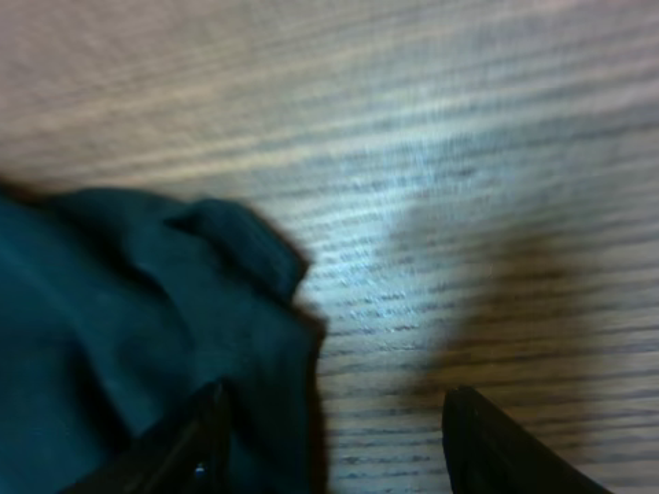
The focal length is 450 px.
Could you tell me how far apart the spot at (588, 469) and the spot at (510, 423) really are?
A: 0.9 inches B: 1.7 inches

B

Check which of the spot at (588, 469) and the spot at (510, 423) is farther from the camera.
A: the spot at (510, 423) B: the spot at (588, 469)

B

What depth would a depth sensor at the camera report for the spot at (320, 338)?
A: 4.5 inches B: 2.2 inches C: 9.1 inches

A

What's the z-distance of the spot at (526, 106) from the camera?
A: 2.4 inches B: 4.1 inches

B

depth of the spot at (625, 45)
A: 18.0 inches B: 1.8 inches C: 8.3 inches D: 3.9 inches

D

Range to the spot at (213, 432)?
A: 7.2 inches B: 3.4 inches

B

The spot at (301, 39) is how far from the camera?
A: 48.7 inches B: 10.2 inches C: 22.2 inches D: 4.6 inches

D

